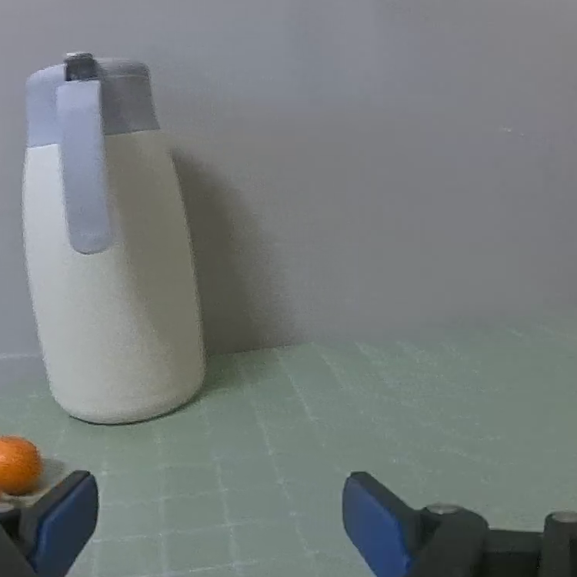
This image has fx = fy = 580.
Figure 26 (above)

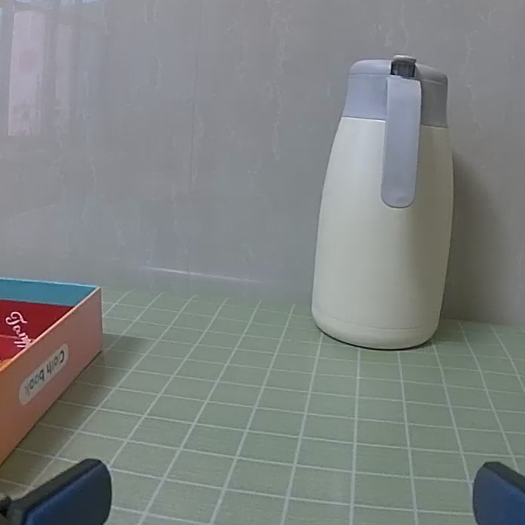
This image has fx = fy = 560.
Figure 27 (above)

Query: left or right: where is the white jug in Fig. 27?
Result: right
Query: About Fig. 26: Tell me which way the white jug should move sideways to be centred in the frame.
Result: right
